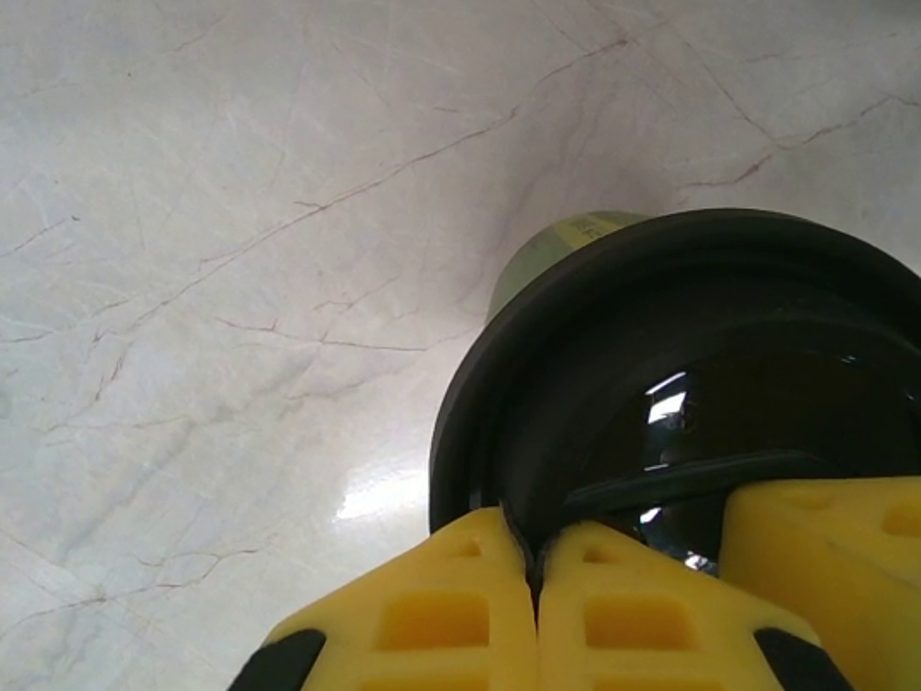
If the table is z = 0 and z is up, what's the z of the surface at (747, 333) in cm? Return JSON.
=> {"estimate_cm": 11.9}
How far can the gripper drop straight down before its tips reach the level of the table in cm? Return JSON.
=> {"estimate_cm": 11.6}
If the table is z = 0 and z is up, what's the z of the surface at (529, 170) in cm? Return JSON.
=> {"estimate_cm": 0.0}
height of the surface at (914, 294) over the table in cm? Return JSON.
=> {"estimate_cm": 10.9}
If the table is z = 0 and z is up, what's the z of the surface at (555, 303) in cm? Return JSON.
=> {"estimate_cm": 10.8}
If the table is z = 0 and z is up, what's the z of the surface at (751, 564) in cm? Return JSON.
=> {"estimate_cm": 12.5}
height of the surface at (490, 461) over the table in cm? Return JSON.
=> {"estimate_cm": 10.7}
